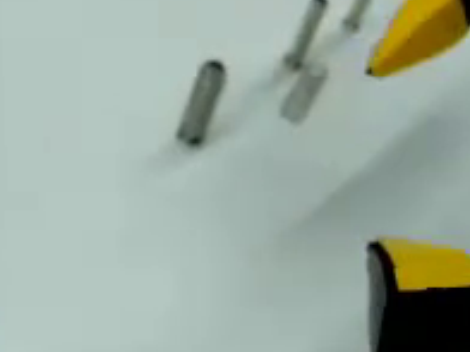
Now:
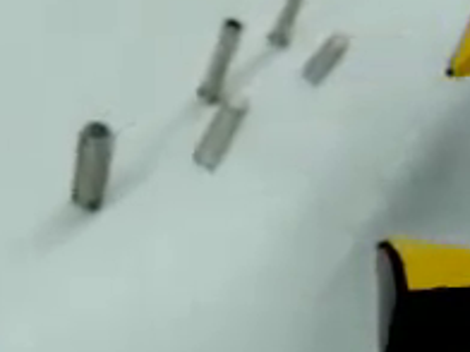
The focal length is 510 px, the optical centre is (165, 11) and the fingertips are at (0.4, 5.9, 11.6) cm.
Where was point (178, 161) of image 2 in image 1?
[267, 115]
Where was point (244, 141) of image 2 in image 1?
[322, 104]
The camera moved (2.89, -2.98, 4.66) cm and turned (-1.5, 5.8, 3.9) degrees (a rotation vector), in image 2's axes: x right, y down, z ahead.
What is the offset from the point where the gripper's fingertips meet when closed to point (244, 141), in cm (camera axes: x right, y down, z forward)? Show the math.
In image 1: (322, 104)
Lens distortion: small
Without the rotation = (322, 104) rotated by (1.5, -5.8, -3.9) degrees = (272, 79)
Shift in y = 79 - 141 = -62 px
Pixels from centre = 79 - 11 = 68 px
Depth = (focal length · move down - pixels from centre · move ahead) / shift = (510 · (-2.98) - 68 · 4.66) / (-62) = (-1519.8 - 316.88) / (-62) = -1836.68 / (-62) = 29.6 cm
Right of the camera ≈ 4.7 cm
Down from the camera ≈ 7.8 cm
From the fingertips = (right, down, depth) - fingertips = (4.7, 7.8, 29.6) - (0.4, 5.9, 11.6) = (4.3, 1.9, 18.0) cm
Would the fingertips close on that exact spot? no
